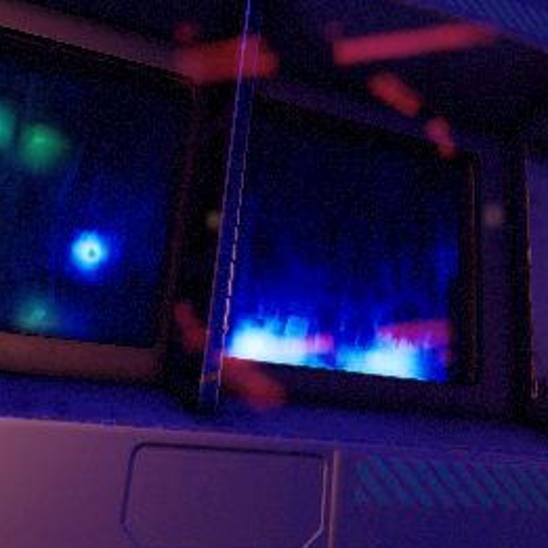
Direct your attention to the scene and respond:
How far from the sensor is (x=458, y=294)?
10.5ft

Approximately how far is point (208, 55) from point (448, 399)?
5.88 ft

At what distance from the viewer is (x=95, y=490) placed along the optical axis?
73.6 inches

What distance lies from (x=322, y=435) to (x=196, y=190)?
1.06 metres

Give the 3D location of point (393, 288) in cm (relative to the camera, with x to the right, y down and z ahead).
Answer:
(57, 6, 310)

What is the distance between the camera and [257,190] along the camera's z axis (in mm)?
2975

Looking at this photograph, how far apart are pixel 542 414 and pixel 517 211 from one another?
3.16ft

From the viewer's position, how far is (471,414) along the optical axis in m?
2.89

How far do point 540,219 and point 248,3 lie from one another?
1682mm

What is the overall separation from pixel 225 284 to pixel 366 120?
123cm

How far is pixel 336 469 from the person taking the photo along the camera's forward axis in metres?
2.09

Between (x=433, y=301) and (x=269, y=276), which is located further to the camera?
(x=433, y=301)

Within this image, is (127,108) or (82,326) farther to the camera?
(127,108)

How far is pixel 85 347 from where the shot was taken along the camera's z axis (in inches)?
96.3

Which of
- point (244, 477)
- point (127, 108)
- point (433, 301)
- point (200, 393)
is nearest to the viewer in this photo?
point (244, 477)

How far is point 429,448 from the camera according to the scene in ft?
7.24

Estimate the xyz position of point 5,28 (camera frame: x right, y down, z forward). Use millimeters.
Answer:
(-1010, -946, 2587)

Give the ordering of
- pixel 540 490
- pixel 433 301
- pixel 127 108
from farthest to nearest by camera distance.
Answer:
1. pixel 433 301
2. pixel 127 108
3. pixel 540 490

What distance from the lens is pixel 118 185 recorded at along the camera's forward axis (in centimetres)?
278

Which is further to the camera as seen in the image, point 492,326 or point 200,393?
point 492,326

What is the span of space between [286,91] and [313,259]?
75 cm

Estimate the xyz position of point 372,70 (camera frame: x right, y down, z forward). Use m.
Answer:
(0.45, -0.92, 2.90)

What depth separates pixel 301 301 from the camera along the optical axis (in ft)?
9.63
